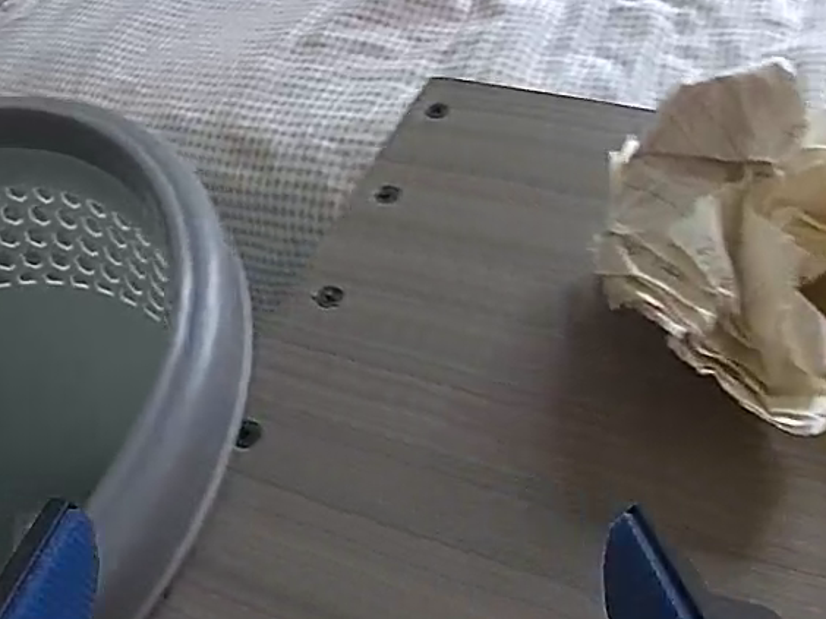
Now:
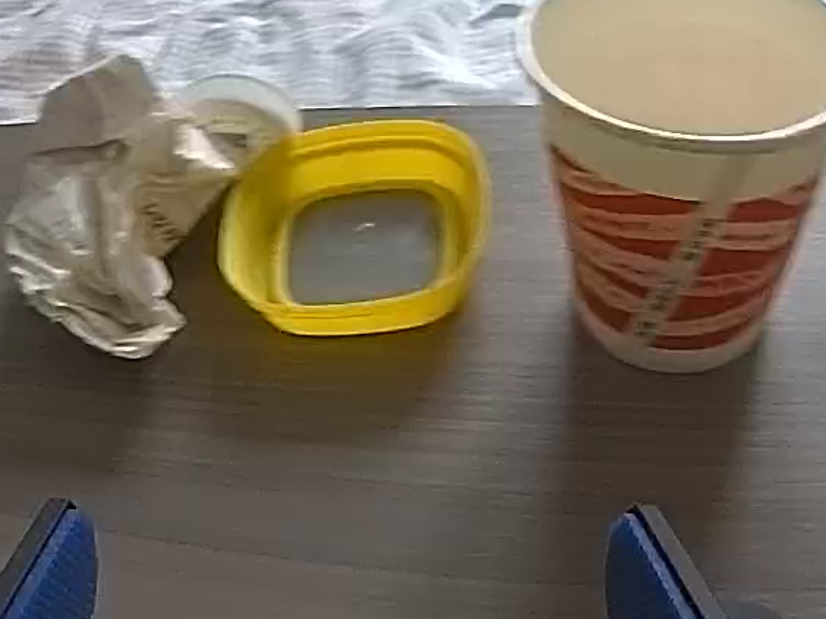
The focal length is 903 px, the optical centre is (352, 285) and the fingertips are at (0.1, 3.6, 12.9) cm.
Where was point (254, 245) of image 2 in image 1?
out of view
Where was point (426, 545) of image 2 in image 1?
out of view
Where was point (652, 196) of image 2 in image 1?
out of view
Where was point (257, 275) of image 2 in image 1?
out of view
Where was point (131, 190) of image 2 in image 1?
[783, 230]
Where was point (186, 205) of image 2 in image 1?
[821, 254]
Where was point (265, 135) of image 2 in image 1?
out of view
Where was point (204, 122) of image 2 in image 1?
out of view
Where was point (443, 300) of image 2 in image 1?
out of view
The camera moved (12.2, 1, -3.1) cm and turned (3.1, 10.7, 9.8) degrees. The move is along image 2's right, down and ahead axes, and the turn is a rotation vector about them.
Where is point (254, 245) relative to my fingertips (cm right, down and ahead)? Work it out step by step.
Match in image 1: out of view, so can't triangulate
Depth: about 25.4 cm
Right of the camera = (x - centre x) * depth / focal length = (254 - 352) * 25.4 / 903 = -2.8 cm
Down from the camera = (y - centre y) * depth / focal length = (245 - 285) * 25.4 / 903 = -1.1 cm
From the fingertips = (right, down, depth) - fingertips = (-2.8, -1.1, 25.4) - (0.1, 3.6, 12.9) = (-2.9, -4.7, 12.5) cm
Between the fingers? no
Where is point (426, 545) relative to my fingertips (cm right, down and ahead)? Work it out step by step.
Match in image 1: out of view, so can't triangulate
Depth: about 19.2 cm
Right of the camera: about 1.6 cm
Down from the camera: about 5.7 cm
From the fingertips = (right, down, depth) - fingertips = (1.6, 5.7, 19.2) - (0.1, 3.6, 12.9) = (1.5, 2.1, 6.3) cm
Between the fingers? no
